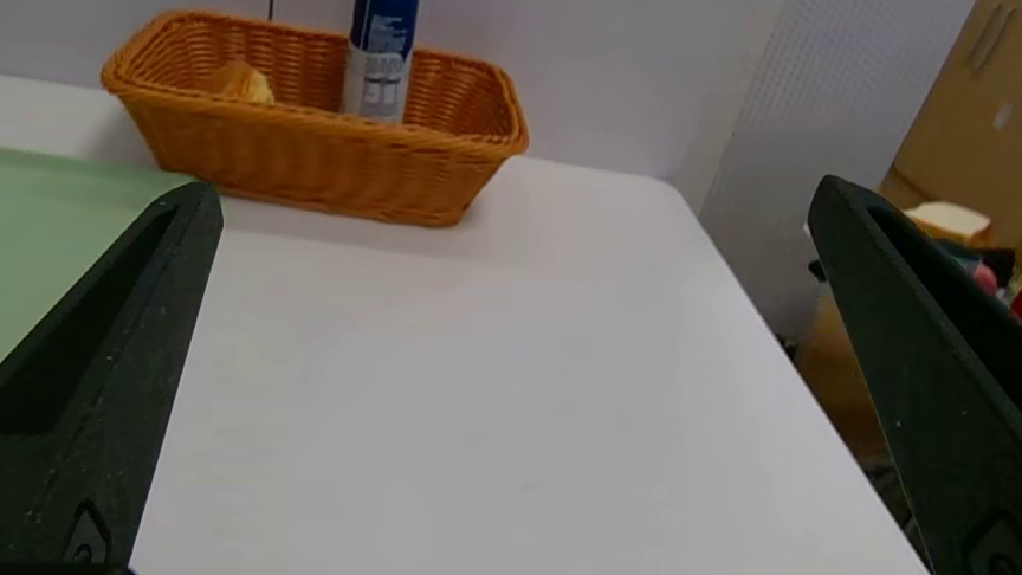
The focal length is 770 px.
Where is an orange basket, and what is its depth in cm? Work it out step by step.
Location: (315, 134)
Opposite edges: (101, 82), (516, 154)
Apparent size = √((516 - 101)² + (154 - 82)²) = 421 px
Actual size ≈ 27.2 cm
Distance = focal length × actual size / apparent size = 770 × 27.2 / 421 = 49.7 cm
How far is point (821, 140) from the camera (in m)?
1.563
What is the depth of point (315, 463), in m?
0.354
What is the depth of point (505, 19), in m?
0.673
